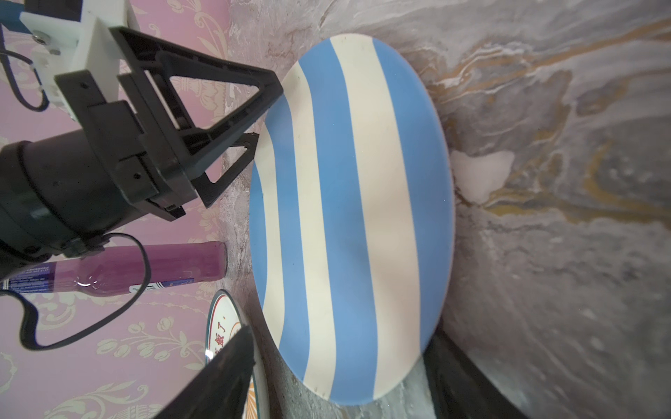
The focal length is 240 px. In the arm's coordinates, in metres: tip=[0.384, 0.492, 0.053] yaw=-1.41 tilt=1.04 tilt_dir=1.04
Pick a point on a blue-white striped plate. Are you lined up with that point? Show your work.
Blue-white striped plate: at (352, 204)
Going straight down, the gripper lands at: (379, 323)
Error right in the picture ~ -0.016 m
Error up in the picture ~ 0.054 m
Picture right, in the arm's axes = (cos(yaw), sin(yaw)) = (cos(-1.41), sin(-1.41)) = (0.160, -0.987)
Picture up, in the arm's axes = (-sin(yaw), cos(yaw)) = (0.987, 0.160)
Move = error right * picture right + error up * picture up = -0.016 * (0.160, -0.987) + 0.054 * (0.987, 0.160) = (0.051, 0.024) m
New position = tip + move = (0.384, 0.492) + (0.051, 0.024) = (0.435, 0.516) m
Distance to move = sqrt(0.051**2 + 0.024**2) = 0.056 m
Lined up (within 0.02 m)? 0.056 >= 0.02, so no
